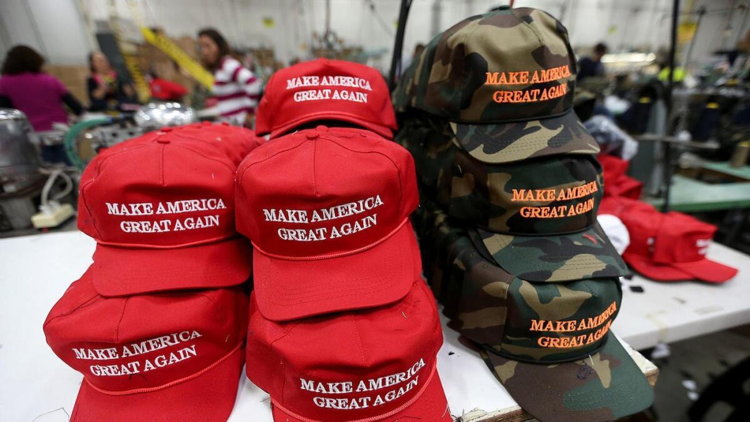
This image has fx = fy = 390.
The cap visor at pixel 169,399 has a depth from the camera of 0.337 m.
The distance from the camera to the camouflage baseball cap at pixel 500,85 is 0.393 m.
The depth of the cap brim at pixel 414,411 is 0.322 m.
The camera's distance to the red baseball cap at pixel 150,352 comes out to 0.328 m.
Seen from the camera, pixel 172,291 lies at a depth of 0.350 m.
The depth at the stack of red caps at pixel 159,280 is 0.344 m.
